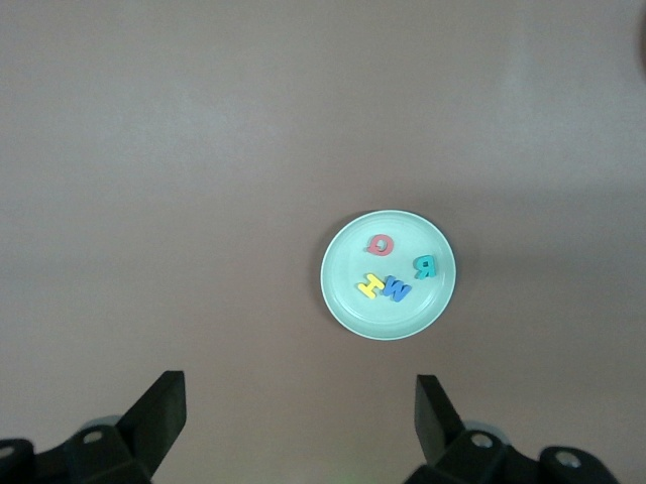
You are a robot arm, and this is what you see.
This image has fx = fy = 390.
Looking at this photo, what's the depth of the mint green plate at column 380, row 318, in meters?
around 0.609 m

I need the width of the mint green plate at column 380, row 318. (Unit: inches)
around 7.8 in

